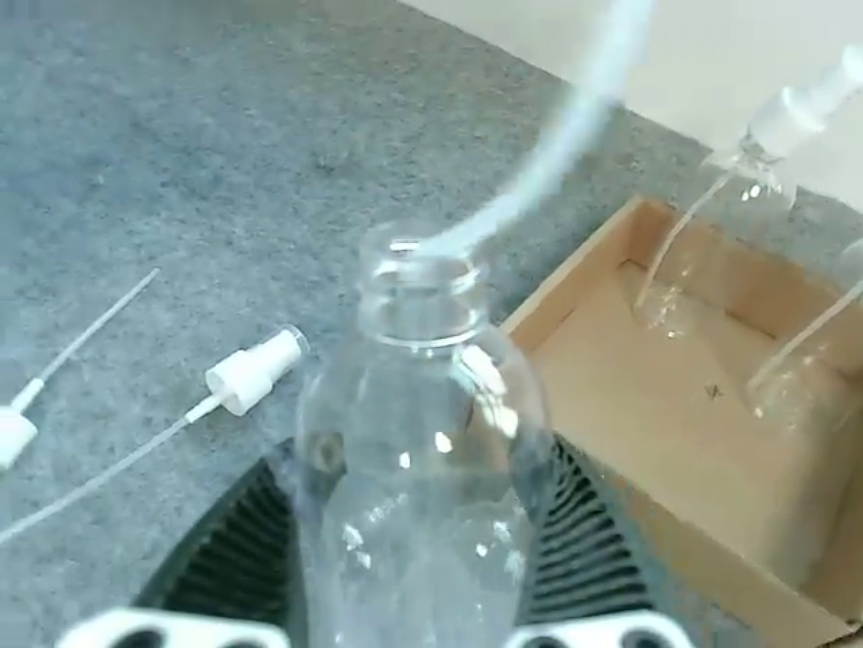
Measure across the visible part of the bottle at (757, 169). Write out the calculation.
Actual size ≈ 13.3 cm
Endpoints: (653, 328), (822, 73)
Apparent size = √((822 − 653)² + (328 − 73)²) = 306 px
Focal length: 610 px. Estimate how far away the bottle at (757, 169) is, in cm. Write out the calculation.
Depth = focal length × actual size / apparent size = 610 × 13.3 / 306 = 26.5 cm
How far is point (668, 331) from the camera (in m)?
0.31
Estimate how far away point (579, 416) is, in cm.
26.9
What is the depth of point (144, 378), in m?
0.26
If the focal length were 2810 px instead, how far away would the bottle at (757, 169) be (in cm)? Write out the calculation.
Depth = focal length × actual size / apparent size = 2810 × 13.3 / 306 = 122.1 cm
